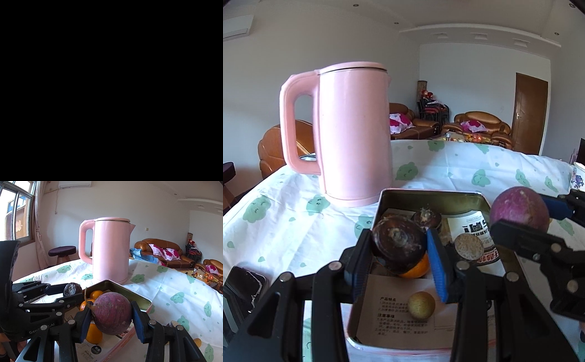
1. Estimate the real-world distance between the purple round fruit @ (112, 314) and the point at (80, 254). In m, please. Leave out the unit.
0.3
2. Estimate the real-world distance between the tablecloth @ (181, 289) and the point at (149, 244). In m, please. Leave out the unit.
2.4
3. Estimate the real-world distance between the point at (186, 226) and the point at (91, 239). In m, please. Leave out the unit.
4.0
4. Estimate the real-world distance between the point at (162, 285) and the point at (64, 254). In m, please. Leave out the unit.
1.8
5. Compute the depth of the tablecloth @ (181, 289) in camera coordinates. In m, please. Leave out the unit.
0.3
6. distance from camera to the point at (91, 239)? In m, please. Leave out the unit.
2.3
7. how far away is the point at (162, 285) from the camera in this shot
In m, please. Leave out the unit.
0.3
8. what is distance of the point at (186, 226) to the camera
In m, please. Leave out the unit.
3.0
